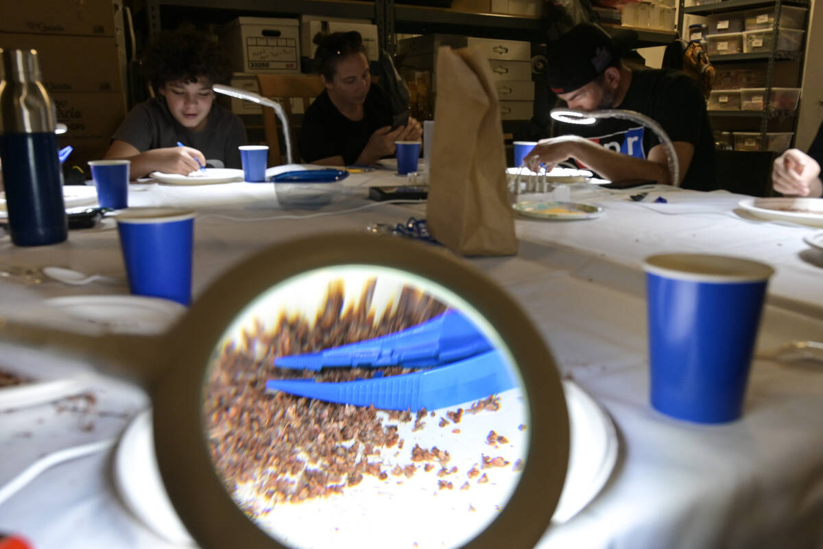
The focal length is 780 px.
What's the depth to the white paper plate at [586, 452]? 46.7 cm
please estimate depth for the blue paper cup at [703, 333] 49.0 cm
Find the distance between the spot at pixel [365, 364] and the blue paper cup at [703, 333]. 22.6 cm
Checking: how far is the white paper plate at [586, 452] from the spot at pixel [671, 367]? 8.9 cm
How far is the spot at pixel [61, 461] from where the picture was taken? 46.6 cm
